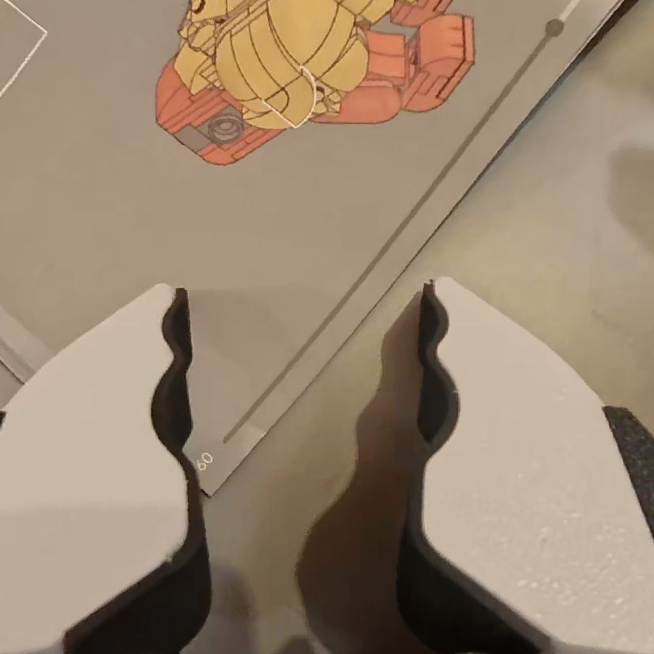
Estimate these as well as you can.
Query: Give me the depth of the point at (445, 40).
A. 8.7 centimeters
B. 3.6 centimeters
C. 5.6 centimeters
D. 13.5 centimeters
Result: D. 13.5 centimeters
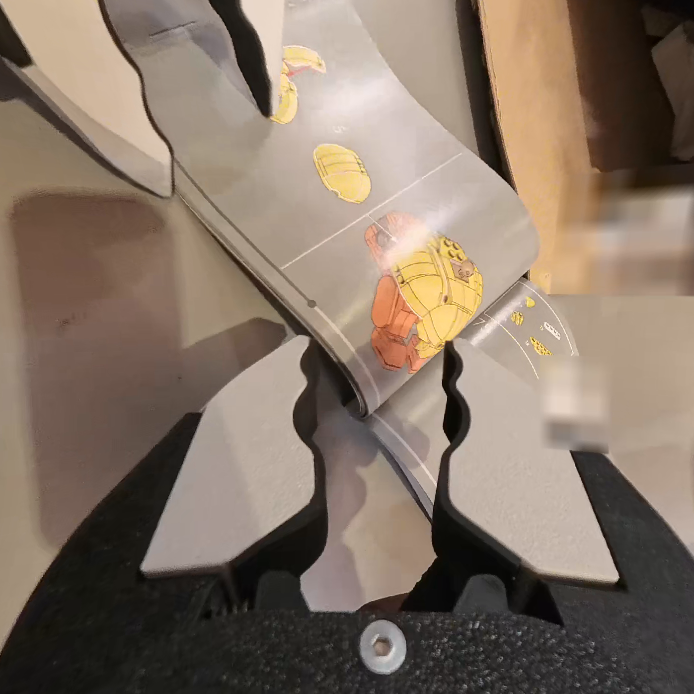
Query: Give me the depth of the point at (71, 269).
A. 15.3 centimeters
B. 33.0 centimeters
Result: A. 15.3 centimeters
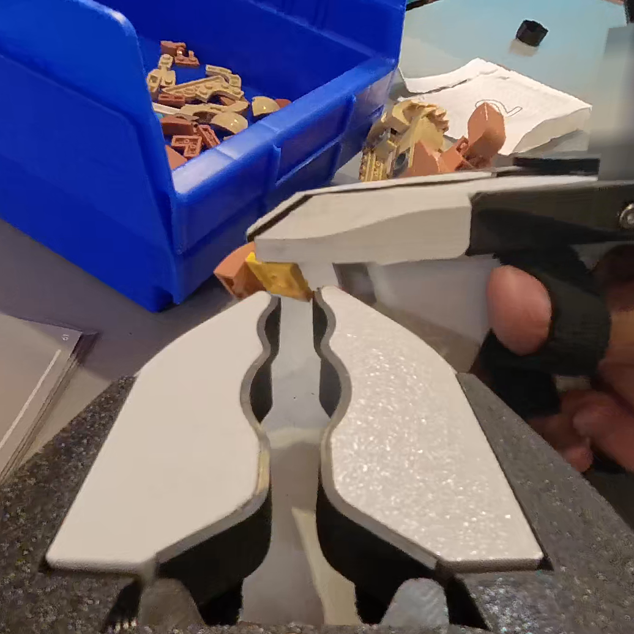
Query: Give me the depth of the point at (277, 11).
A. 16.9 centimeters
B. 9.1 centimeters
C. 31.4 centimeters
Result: C. 31.4 centimeters
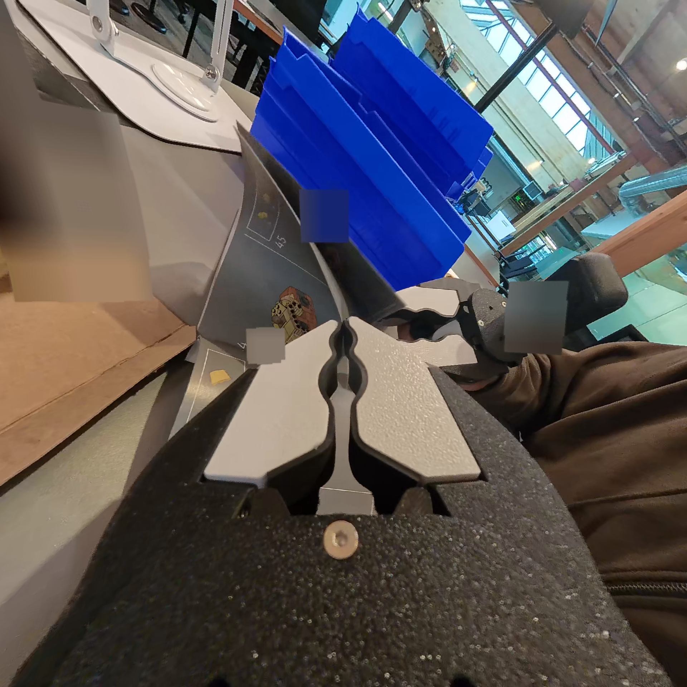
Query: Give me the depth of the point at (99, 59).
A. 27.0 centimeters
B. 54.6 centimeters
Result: A. 27.0 centimeters
